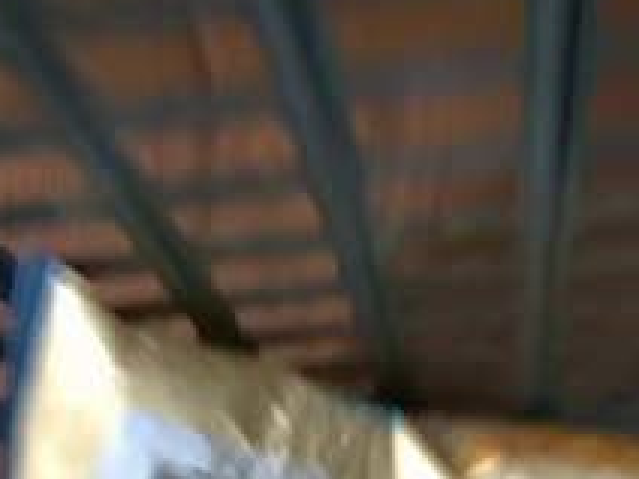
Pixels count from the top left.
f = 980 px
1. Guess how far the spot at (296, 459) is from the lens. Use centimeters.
20.2 cm, roughly.
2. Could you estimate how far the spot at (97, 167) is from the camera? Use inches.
Somewhere near 6.6 in.
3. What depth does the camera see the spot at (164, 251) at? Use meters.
I'd estimate 0.194 m.
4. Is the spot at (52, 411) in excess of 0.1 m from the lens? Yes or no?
Yes.
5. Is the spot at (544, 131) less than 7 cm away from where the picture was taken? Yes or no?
No.
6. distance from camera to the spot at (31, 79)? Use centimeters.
Depth: 14.6 cm.
